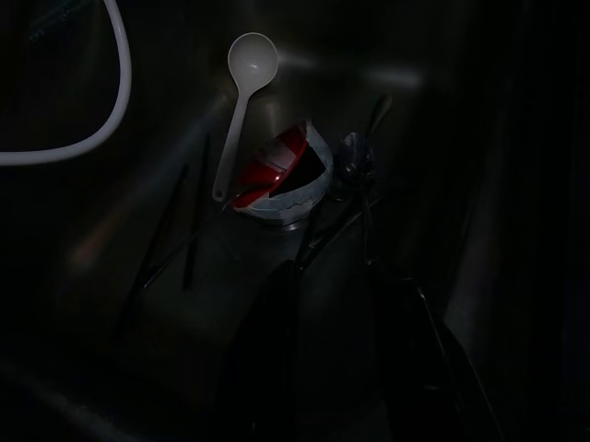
distance camera to the ladle @ x=241, y=110: 50.2 cm
the wrapper @ x=281, y=180 depth from viewpoint: 35.6 cm
the spot at pixel x=230, y=261 range from camera: 38.3 cm
